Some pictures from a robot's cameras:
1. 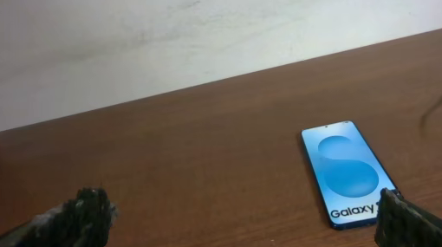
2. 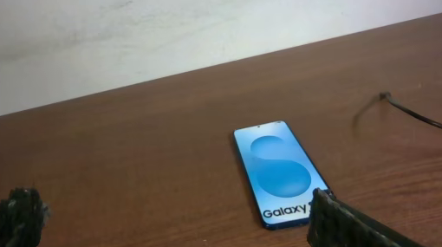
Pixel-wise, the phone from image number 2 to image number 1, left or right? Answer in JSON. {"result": "right"}
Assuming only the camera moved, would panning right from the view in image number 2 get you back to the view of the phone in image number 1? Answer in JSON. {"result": "no"}
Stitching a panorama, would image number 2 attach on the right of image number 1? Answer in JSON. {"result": "yes"}
